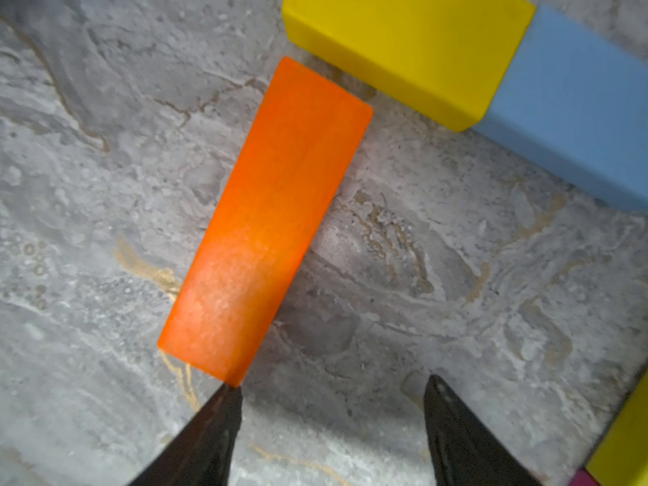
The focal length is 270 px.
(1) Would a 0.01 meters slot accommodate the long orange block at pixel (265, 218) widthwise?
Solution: no
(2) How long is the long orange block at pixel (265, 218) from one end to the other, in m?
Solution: 0.087 meters
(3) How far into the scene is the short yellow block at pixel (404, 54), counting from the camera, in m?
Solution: 0.072 meters
